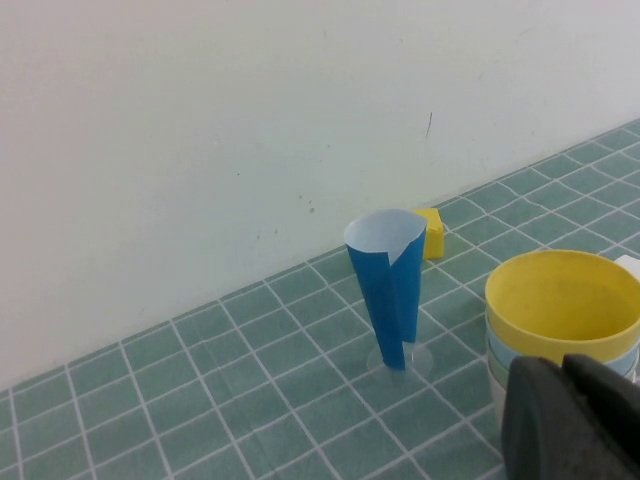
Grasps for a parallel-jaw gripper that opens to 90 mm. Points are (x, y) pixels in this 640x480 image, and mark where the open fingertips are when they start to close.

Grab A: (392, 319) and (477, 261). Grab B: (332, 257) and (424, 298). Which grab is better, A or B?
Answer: B

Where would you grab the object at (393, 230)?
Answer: [[333, 269], [446, 255]]

